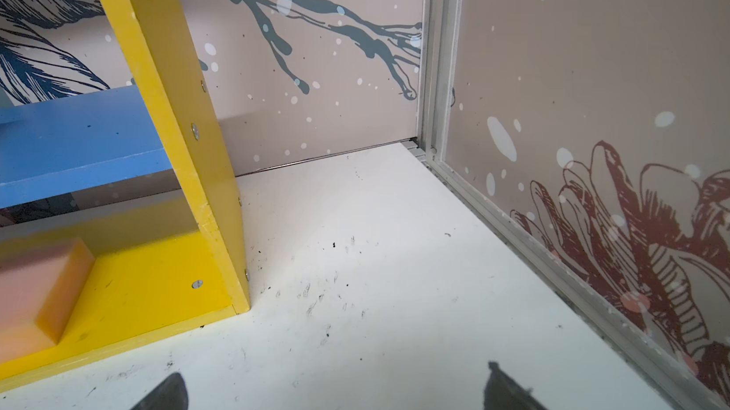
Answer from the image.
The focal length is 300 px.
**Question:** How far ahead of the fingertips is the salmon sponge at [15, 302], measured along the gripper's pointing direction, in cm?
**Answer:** 11.9 cm

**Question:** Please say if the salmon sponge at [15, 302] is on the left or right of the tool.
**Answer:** left

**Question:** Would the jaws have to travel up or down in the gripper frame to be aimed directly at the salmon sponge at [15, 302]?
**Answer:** down

